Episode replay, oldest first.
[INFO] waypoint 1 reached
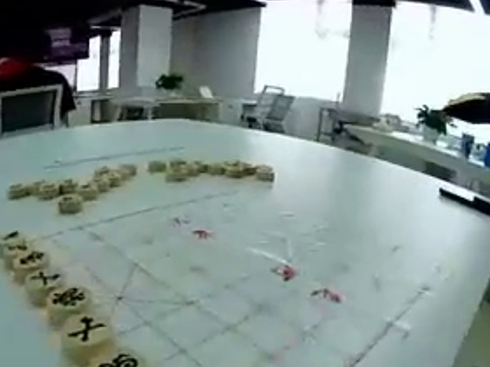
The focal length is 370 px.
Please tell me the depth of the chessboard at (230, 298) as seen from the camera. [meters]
Roughly 0.2 metres
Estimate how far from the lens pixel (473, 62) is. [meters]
Roughly 3.9 metres
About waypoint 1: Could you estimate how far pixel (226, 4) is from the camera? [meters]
Roughly 6.1 metres
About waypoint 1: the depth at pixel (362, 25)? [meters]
Roughly 4.8 metres
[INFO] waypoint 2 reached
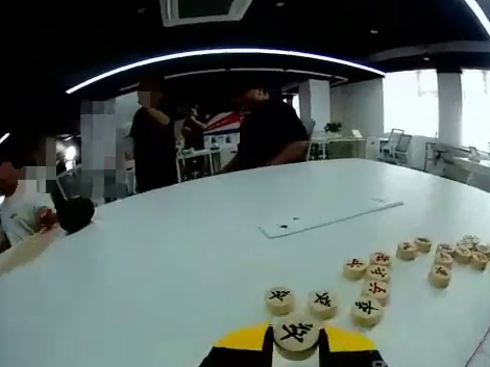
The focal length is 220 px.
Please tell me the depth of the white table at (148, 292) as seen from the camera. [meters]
Roughly 0.2 metres
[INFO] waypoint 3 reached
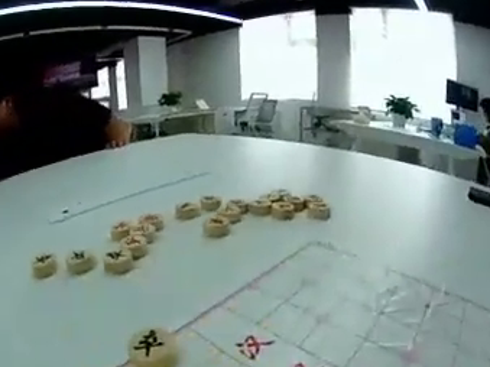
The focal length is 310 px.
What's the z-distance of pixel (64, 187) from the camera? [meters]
Roughly 0.5 metres
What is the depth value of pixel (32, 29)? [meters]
Roughly 3.7 metres
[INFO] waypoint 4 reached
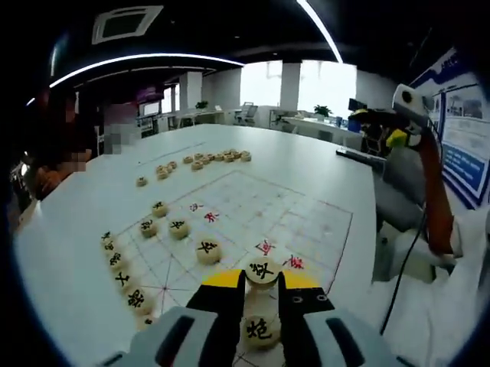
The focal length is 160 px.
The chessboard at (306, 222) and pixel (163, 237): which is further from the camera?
The chessboard at (306, 222)
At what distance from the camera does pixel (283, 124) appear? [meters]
Roughly 4.3 metres
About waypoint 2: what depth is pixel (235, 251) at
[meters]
Roughly 0.3 metres
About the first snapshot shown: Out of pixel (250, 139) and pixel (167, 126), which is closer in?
Pixel (250, 139)
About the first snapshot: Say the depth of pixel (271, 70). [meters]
Roughly 5.8 metres
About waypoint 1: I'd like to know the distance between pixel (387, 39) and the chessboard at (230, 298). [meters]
Roughly 5.3 metres
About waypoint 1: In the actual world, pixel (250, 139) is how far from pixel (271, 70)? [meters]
Roughly 5.2 metres
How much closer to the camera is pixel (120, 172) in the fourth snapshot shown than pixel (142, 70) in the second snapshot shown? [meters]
3.5 metres
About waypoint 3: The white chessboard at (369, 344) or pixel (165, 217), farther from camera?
Pixel (165, 217)
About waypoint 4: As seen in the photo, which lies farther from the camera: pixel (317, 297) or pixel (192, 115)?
Pixel (192, 115)
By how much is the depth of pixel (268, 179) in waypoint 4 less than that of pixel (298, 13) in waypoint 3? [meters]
4.4 metres
